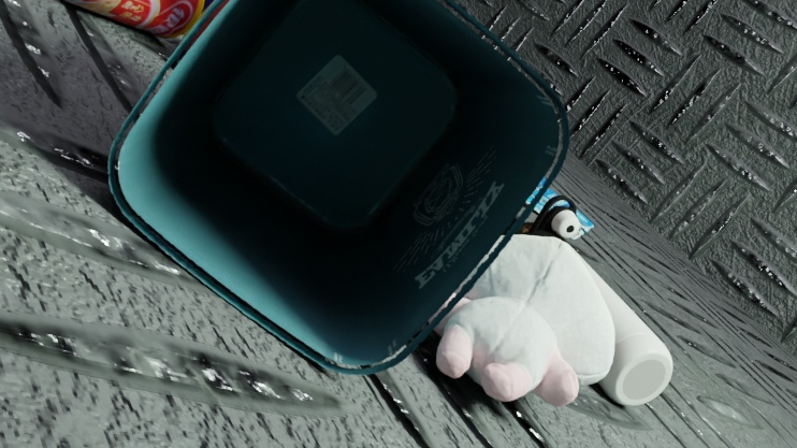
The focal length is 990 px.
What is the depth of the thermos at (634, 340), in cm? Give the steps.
Edge pixels: (542, 199), (659, 395)
Real span across the line of sight ≈ 22.5 cm
Span in pixels = √((659 − 542)² + (395 − 199)²) = 228 px
Distance = focal length × real span / span in pixels = 990 × 22.5 / 228 = 97.7 cm
